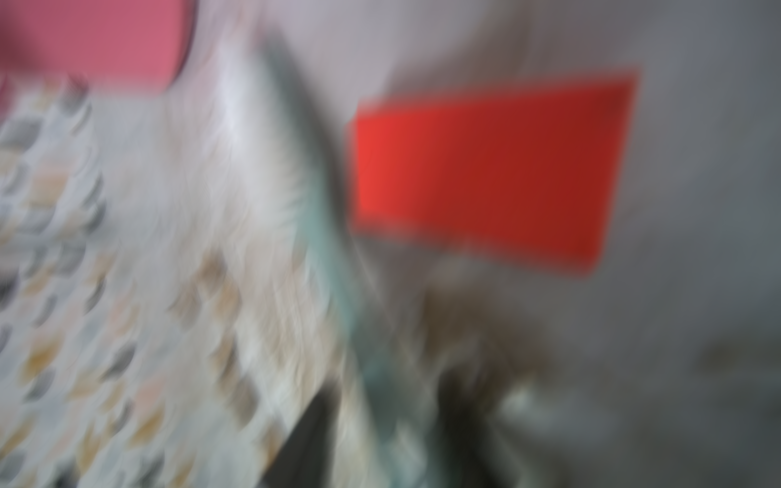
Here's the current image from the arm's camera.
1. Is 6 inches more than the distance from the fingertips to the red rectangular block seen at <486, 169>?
Yes
